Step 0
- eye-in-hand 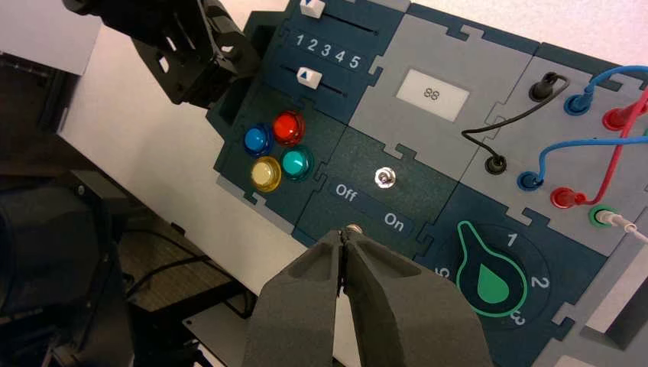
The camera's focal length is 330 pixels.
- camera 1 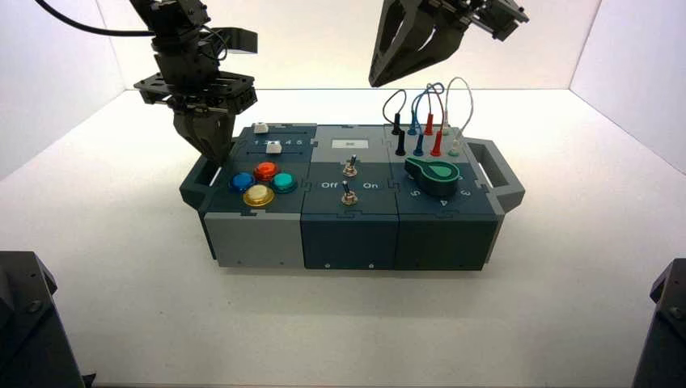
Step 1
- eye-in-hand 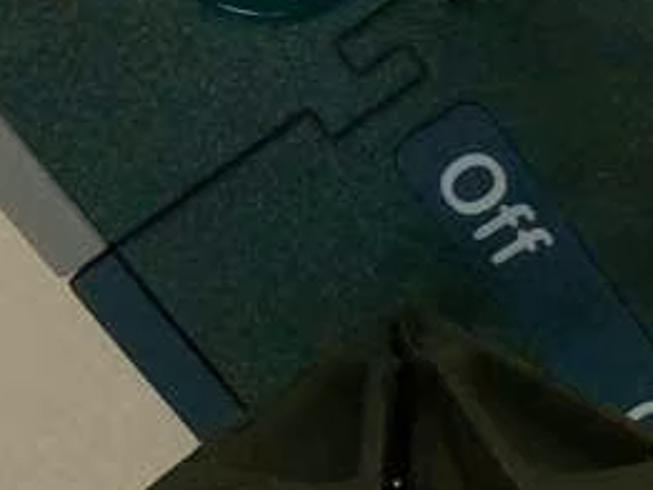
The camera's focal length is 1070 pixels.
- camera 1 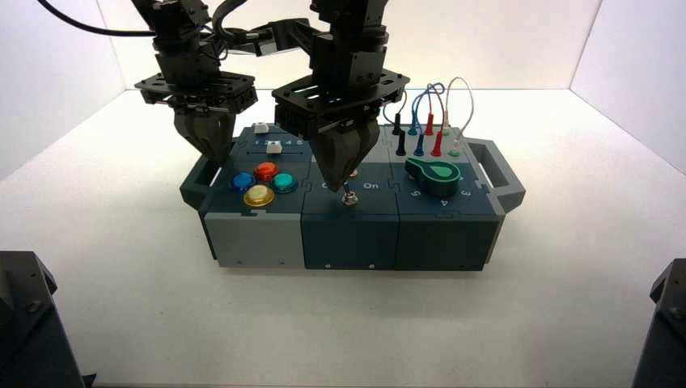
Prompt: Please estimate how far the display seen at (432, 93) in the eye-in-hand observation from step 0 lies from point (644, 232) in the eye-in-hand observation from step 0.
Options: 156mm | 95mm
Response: 156mm

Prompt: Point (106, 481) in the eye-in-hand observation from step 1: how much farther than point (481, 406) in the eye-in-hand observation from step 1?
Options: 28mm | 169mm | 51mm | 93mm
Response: 169mm

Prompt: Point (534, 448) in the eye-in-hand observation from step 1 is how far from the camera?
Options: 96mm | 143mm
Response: 96mm

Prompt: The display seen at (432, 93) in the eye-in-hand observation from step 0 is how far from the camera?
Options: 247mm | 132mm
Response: 247mm

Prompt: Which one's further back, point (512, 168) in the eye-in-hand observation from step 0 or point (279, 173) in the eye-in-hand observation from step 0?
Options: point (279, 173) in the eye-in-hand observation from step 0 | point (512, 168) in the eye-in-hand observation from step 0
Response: point (279, 173) in the eye-in-hand observation from step 0

